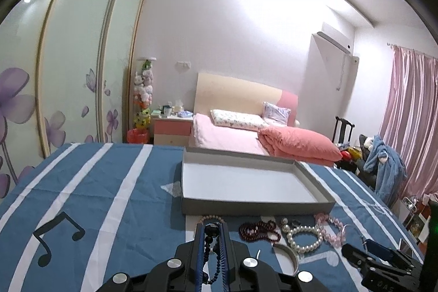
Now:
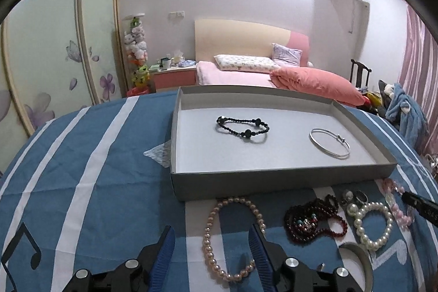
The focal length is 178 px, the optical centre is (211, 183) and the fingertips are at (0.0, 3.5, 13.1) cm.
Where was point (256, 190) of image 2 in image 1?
[226, 213]
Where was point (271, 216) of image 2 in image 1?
[231, 226]
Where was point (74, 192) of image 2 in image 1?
[113, 201]
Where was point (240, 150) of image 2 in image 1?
[222, 189]
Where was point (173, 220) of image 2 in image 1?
[178, 223]
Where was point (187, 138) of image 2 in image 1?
[188, 182]
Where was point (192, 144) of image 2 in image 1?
[191, 186]
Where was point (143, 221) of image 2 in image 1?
[161, 221]
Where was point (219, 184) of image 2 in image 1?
[208, 206]
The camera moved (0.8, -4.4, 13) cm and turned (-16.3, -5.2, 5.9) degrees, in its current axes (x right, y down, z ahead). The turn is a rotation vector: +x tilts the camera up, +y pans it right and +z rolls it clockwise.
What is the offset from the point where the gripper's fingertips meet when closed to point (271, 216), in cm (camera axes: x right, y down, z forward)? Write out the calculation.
In image 1: (231, 226)
Lens distortion: small
Corrected for the turn = (231, 226) rotated by (16.3, 5.2, -5.9) degrees = (249, 172)
Parallax in y = 172 - 216 = -44 px
Pixels from centre = 172 - 183 = -11 px
Depth = (focal length * move down - pixels from centre * move ahead) / parallax = (178 * (-4.4) - (-11) * 13) / (-44) = (-783.2 - (-143)) / (-44) = -640.2 / (-44) = 14.6 cm
Right of the camera: about 5.1 cm
Down from the camera: about 2.8 cm
Offset = (right, down, depth) - fingertips = (5.1, 2.8, 14.6) - (0.0, 3.5, 13.1) = (5.1, -0.7, 1.5) cm
If I closed now, would that point be between the fingertips? no
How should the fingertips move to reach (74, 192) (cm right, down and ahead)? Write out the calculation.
In image 1: (113, 201)
Lens distortion: too large to triangulate
Depth: about 15.5 cm
Right of the camera: about -15.3 cm
Down from the camera: about 1.0 cm
Offset = (right, down, depth) - fingertips = (-15.3, 1.0, 15.5) - (0.0, 3.5, 13.1) = (-15.3, -2.5, 2.4) cm
If I closed now, would that point be between the fingertips? no
